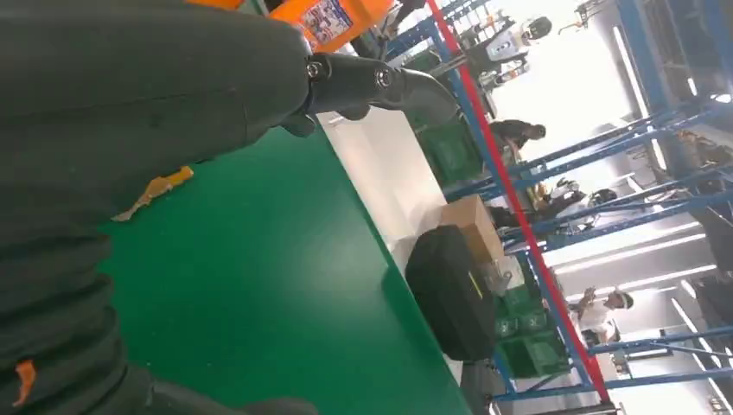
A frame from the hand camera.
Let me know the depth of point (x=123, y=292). 282 millimetres.
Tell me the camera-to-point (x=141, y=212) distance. 322 millimetres.
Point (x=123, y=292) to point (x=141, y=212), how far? 74 millimetres.
